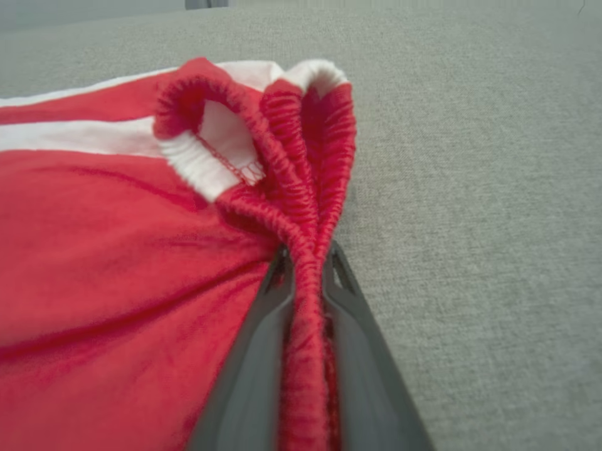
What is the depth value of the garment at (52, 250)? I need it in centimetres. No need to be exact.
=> 10 centimetres
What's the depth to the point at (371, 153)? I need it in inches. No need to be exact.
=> 6 inches
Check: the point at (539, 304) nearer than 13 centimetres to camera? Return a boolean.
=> True
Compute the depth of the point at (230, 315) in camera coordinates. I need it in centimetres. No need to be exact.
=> 9 centimetres
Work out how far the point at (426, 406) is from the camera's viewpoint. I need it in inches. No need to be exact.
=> 3 inches
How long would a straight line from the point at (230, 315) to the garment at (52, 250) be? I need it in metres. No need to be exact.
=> 0.06 metres
